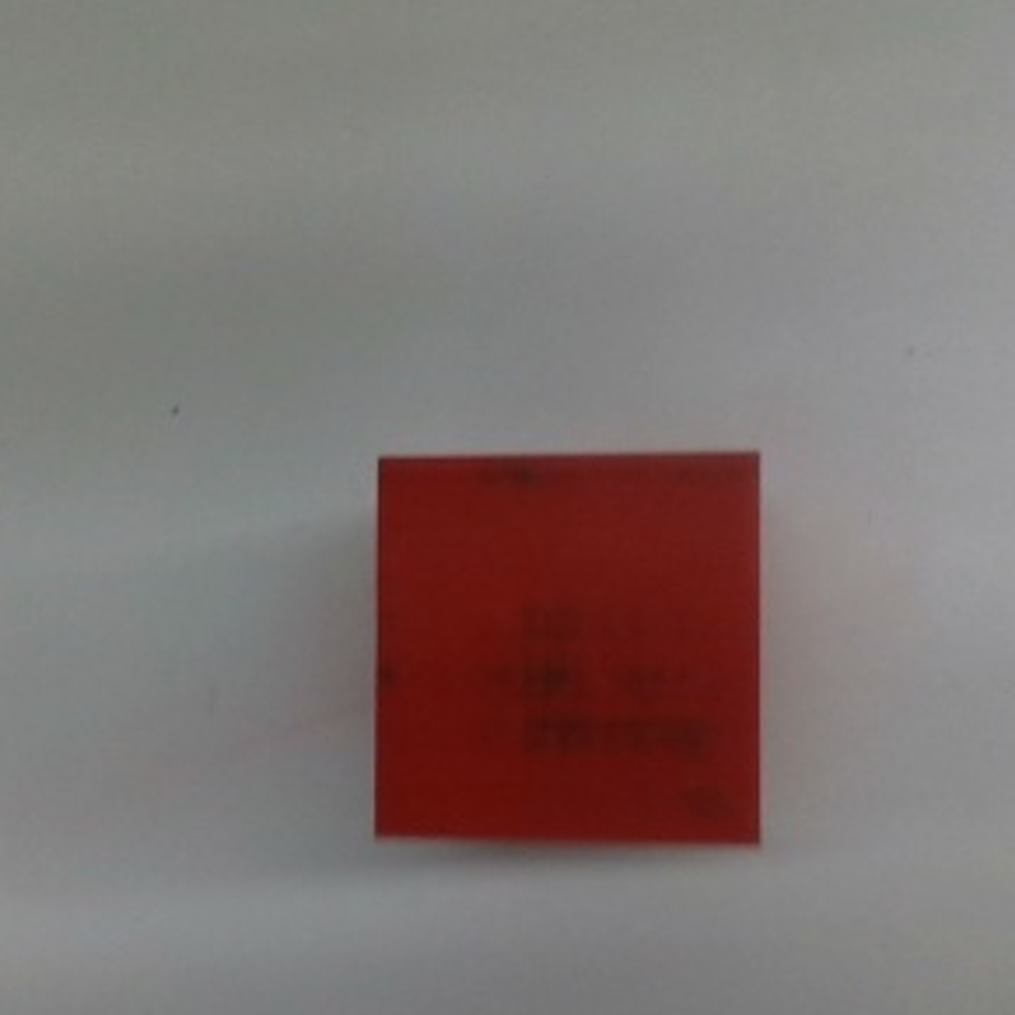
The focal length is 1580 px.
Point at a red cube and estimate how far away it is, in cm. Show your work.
Pixel: (572, 561)
Opposite edges: (567, 456), (567, 838)
Size in pixels = 838 - 456 = 382 px
True size: about 5.1 cm
Depth = focal length * true size / size in pixels = 1580 * 5.1 / 382 = 21.1 cm
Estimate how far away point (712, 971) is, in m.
0.257
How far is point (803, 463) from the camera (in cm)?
25.5
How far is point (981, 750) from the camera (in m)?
0.252
